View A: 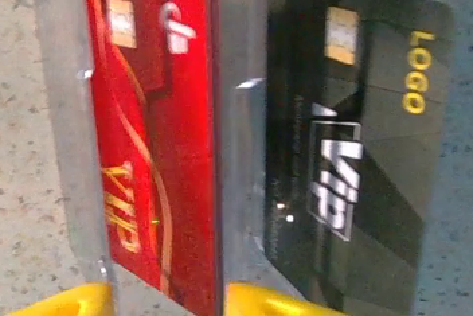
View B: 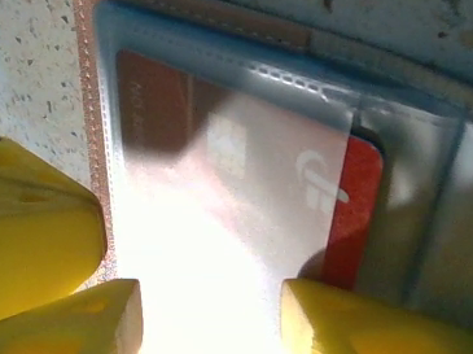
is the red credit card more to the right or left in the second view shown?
right
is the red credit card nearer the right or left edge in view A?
left
